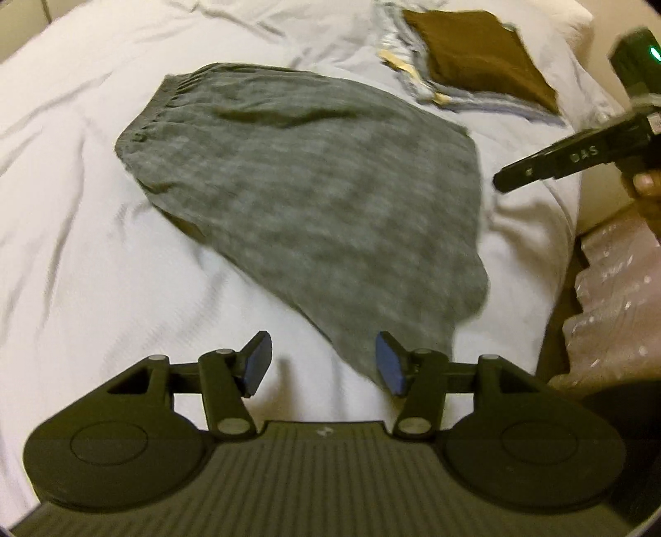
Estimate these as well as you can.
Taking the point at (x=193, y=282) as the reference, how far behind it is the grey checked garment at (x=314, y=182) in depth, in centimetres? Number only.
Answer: 3.2
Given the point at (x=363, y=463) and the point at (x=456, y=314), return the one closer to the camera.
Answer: point at (x=363, y=463)
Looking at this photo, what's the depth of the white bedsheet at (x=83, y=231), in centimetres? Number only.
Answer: 19.2
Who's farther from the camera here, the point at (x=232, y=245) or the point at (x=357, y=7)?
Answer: point at (x=357, y=7)
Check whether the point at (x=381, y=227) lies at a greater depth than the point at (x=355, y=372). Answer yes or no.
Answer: yes
